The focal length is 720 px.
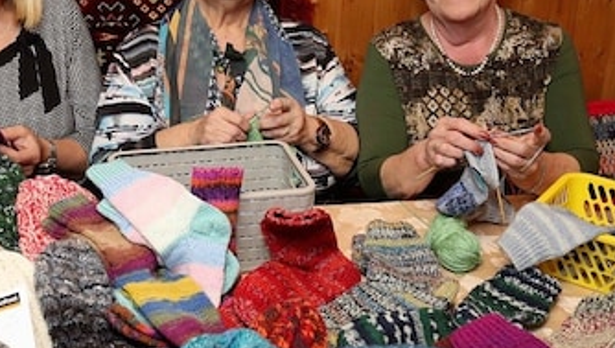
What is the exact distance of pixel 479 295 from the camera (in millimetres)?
1066

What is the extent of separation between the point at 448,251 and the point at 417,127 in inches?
24.9

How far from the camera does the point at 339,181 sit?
1720 millimetres

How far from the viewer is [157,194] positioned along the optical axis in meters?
1.05

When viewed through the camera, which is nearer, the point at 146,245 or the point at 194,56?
the point at 146,245

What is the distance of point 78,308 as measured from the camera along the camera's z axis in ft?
2.91

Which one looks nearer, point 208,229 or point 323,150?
point 208,229

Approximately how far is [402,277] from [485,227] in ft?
0.92

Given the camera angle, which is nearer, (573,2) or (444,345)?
(444,345)

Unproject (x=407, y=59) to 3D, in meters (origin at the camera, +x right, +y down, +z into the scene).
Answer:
(0.23, -0.27, 1.75)

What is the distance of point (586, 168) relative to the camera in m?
1.67

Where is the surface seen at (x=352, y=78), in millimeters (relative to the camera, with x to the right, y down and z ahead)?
(144, -315, 2403)

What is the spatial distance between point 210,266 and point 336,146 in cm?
69

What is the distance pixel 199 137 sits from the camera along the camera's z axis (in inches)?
57.9

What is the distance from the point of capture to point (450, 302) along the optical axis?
1042mm

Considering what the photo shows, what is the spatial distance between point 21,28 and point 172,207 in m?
0.93

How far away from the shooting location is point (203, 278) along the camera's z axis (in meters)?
0.99

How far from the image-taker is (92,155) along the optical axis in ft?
5.28

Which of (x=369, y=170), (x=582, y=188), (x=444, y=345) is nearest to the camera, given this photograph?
(x=444, y=345)

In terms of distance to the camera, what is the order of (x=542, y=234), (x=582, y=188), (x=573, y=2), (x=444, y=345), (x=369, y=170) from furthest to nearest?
(x=573, y=2) → (x=369, y=170) → (x=582, y=188) → (x=542, y=234) → (x=444, y=345)

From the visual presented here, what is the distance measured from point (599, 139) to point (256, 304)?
71.6 inches

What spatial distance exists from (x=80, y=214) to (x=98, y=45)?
1.20m

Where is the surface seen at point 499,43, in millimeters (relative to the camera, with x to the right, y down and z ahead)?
(452, -313, 1784)
